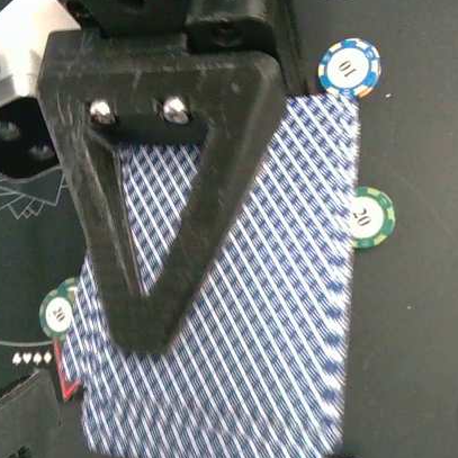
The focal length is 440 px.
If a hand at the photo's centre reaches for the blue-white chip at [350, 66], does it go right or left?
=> right
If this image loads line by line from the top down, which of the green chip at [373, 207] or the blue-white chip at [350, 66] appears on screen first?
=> the blue-white chip
